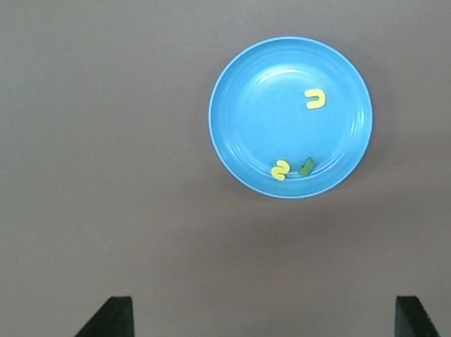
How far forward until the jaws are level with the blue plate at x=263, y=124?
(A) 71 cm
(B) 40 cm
B

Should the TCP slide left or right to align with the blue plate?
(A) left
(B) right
A

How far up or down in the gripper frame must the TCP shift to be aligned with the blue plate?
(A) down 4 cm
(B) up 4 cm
B

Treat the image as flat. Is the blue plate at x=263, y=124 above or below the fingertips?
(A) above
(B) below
A

